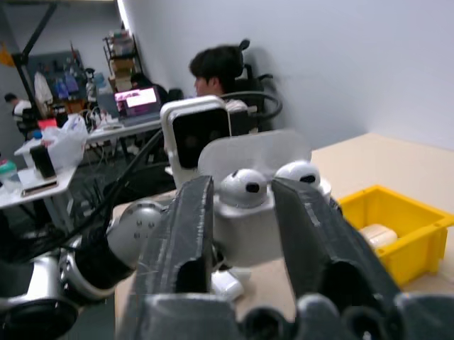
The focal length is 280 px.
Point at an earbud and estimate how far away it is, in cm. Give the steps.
Location: (300, 170)
Edge pixels: (282, 166), (319, 176)
Size in the image = √((319 - 282)² + (176 - 166)²) = 38 px
Real size ≈ 1.6 cm
Depth = focal length × real size / size in the image = 280 × 1.6 / 38 = 11.8 cm
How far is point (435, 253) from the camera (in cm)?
31.1
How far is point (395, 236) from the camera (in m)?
0.384
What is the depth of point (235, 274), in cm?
36.1
